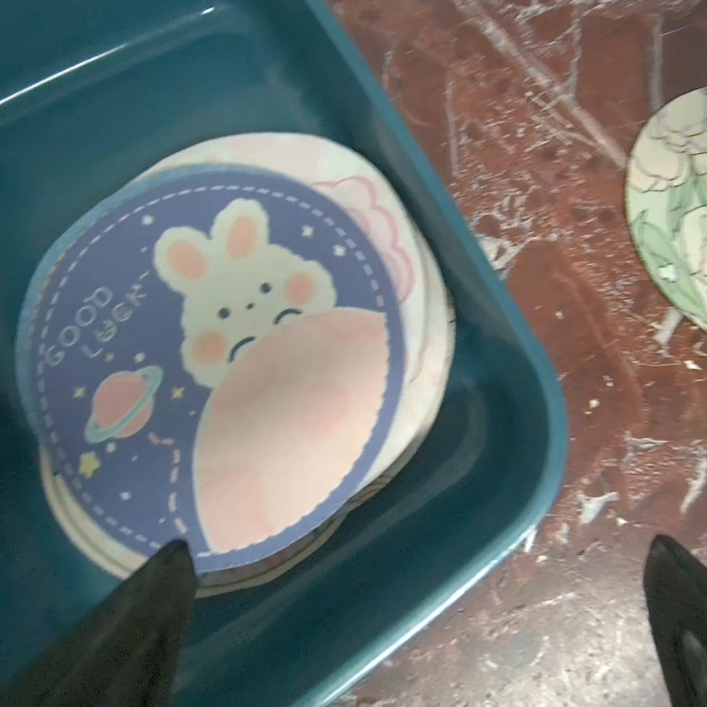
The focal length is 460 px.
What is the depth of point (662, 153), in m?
0.304
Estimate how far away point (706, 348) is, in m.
0.276
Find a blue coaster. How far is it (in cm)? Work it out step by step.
Location: (213, 345)
Endpoints: (118, 192), (315, 527)
Span in pixels = sqrt((315 - 118)^2 + (527 - 192)^2) = 389 px
Actual span: about 18.5 cm
Distance from the camera = focal length * actual span / span in pixels = 460 * 18.5 / 389 = 21.9 cm
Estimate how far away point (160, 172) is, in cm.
24.2
